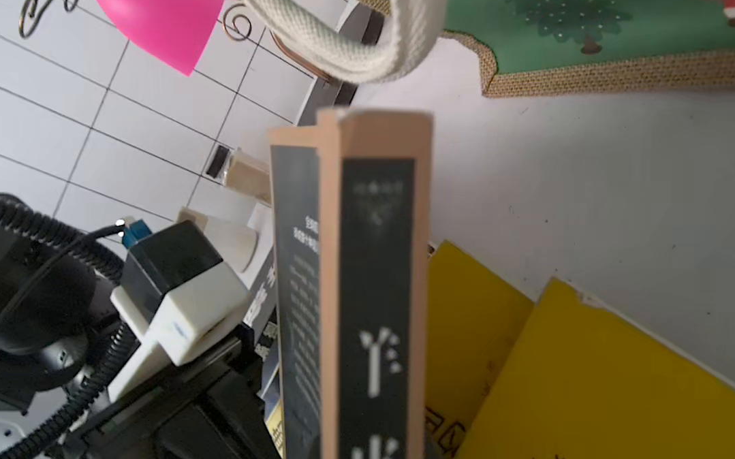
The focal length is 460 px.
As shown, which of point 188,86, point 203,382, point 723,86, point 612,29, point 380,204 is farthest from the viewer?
point 188,86

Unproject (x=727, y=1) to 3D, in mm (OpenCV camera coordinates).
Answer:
(129, -76, 157)

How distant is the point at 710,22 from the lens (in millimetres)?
169

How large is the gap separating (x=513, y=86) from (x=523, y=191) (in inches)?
2.81

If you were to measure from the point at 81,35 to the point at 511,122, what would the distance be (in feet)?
2.152

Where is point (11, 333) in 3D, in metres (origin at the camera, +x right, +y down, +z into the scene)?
(-0.177, 0.047, 0.232)

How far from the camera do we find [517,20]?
0.234 metres

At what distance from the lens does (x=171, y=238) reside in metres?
0.185

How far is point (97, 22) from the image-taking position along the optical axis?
2.138 ft

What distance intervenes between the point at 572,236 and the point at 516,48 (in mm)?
113

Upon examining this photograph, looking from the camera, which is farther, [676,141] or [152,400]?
[152,400]

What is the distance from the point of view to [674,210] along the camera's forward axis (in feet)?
0.590

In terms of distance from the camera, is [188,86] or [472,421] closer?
[472,421]

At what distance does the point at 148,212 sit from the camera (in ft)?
2.451

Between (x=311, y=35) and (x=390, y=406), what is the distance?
159 mm

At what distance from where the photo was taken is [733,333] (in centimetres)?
15.2

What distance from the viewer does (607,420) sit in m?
0.137

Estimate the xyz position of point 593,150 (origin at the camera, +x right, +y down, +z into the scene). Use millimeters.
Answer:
(111, -37, 221)

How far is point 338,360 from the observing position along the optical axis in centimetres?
5.9

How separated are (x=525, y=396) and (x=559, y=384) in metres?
0.013

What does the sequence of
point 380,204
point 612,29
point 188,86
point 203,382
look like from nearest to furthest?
point 380,204
point 612,29
point 203,382
point 188,86

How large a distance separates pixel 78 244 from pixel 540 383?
207 mm
